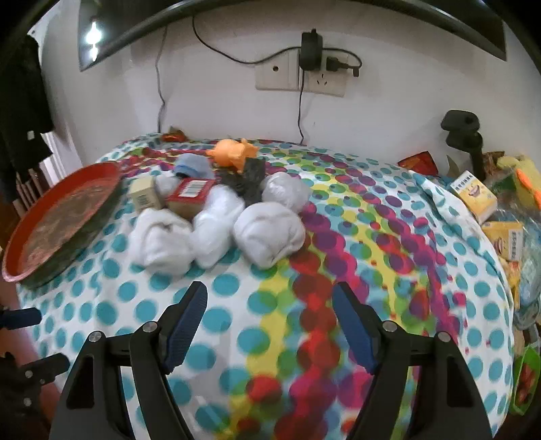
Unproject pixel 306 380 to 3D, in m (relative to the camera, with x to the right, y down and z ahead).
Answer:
(0.025, 0.105, 0.116)

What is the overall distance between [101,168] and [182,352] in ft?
1.52

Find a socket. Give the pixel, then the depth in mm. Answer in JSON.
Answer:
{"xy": [301, 76], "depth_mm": 297}

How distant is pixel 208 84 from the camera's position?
0.35 m

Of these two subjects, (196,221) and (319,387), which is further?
(196,221)

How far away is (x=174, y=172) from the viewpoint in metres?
0.22

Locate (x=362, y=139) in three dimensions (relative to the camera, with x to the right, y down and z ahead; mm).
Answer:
(180, -174, 346)

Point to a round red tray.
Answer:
(64, 217)

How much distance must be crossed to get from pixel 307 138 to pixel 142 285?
1.244ft

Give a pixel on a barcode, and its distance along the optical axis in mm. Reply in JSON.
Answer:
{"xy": [193, 187], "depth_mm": 211}

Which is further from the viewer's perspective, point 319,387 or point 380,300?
point 380,300

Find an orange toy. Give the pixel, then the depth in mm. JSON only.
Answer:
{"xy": [233, 152], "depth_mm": 296}

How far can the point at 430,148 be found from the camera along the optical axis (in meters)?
0.30

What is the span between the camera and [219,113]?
0.40 metres

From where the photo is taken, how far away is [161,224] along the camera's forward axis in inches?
6.42

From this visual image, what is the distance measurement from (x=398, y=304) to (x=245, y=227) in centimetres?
15.1

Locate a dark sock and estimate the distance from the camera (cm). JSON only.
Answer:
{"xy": [250, 179], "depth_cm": 25.0}

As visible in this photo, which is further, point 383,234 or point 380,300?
point 383,234

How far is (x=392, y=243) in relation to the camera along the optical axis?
0.20 metres

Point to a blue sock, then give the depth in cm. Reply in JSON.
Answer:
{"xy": [191, 166], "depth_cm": 24.0}

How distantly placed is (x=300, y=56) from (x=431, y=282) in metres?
0.35

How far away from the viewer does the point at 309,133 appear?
0.38 meters

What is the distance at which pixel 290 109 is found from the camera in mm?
355
